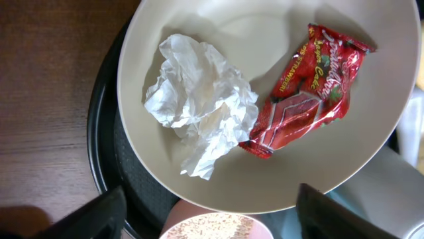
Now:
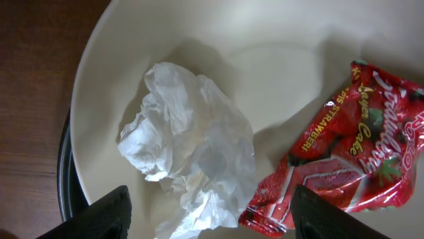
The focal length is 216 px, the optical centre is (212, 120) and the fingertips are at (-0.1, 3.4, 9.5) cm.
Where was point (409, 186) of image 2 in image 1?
[346, 103]
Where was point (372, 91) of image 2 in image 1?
[322, 43]
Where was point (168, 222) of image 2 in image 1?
[189, 158]
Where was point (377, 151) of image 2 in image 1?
[327, 83]
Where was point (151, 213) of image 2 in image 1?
[172, 157]
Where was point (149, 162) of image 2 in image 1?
[169, 115]
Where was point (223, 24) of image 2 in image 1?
[215, 2]
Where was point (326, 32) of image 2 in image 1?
[290, 5]
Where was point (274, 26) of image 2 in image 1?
[254, 1]
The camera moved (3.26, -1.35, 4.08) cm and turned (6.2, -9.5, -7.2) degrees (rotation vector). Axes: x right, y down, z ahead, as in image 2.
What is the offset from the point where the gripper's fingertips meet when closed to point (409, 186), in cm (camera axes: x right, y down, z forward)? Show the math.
Match in image 1: (346, 103)
Lens distortion: small
Corrected for the turn = (346, 103) rotated by (-6.2, 9.5, 7.2) degrees = (402, 147)
Parallax in y = 147 - 186 = -39 px
Pixels from centre = 147 - 120 = 27 px
Depth = (focal length * move down - pixels from centre * move ahead) / parallax = (216 * (-1.35) - 27 * 4.08) / (-39) = (-291.6 - 110.16) / (-39) = -401.76 / (-39) = 10.3 cm
Right of the camera = (x - centre x) * depth / focal length = (409 - 212) * 10.3 / 216 = 9.4 cm
Down from the camera = (y - centre y) * depth / focal length = (186 - 120) * 10.3 / 216 = 3.1 cm
Offset = (right, down, depth) - fingertips = (9.4, 3.1, 10.3) - (-0.1, 3.4, 9.5) = (9.5, -0.3, 0.8) cm
Is that point where the fingertips would close? no
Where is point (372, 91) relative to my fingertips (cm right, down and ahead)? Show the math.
Match in image 1: (322, 43)
Lens distortion: small
Corrected for the turn = (322, 43) rotated by (-6.2, 9.5, 7.2) degrees = (376, 79)
Parallax in y = 79 - 91 = -12 px
Pixels from centre = 79 - 120 = -41 px
Depth = (focal length * move down - pixels from centre * move ahead) / parallax = (216 * (-1.35) - (-41) * 4.08) / (-12) = (-291.6 - (-167.28)) / (-12) = -124.32 / (-12) = 10.4 cm
Right of the camera = (x - centre x) * depth / focal length = (372 - 212) * 10.4 / 216 = 7.7 cm
Down from the camera = (y - centre y) * depth / focal length = (91 - 120) * 10.4 / 216 = -1.4 cm
Offset = (right, down, depth) - fingertips = (7.7, -1.4, 10.4) - (-0.1, 3.4, 9.5) = (7.8, -4.8, 0.9) cm
Is that point where the fingertips would close? no
